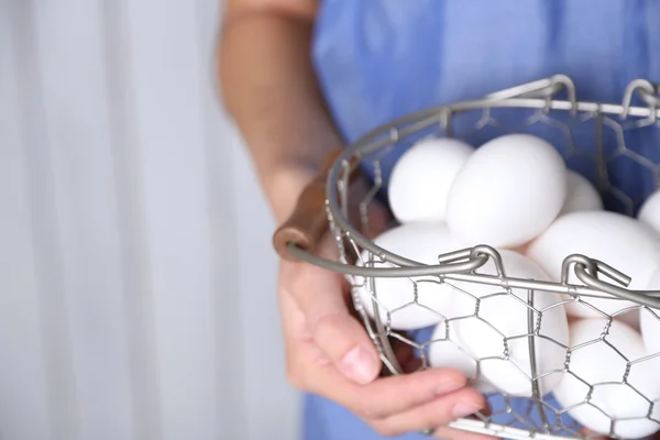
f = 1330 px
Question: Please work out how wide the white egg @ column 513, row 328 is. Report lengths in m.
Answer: 0.041 m

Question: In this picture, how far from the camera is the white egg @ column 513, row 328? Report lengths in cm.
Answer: 51.7 cm

